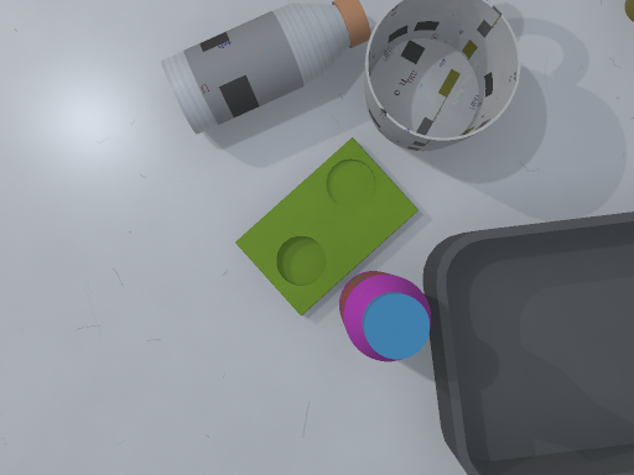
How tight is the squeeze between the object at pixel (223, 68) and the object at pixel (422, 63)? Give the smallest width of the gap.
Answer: 6 millimetres
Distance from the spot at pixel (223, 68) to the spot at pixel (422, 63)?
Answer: 133 millimetres
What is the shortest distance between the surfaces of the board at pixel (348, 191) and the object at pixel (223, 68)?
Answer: 41 millimetres
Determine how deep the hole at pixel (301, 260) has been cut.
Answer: 8 millimetres
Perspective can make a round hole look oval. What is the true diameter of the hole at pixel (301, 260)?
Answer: 32 millimetres
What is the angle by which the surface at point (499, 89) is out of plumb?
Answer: 4 deg
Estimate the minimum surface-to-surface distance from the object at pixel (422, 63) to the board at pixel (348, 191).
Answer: 16 millimetres
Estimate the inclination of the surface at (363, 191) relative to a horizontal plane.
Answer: 1 deg
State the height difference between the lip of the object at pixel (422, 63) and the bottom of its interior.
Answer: 66 millimetres
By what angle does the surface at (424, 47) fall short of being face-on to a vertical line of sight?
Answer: 0 deg
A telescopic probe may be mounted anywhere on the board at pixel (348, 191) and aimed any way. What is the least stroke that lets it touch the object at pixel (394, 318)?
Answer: 4 millimetres
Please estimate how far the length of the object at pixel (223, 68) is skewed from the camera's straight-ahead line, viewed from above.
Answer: 66 deg
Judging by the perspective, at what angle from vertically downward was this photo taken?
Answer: 2 deg
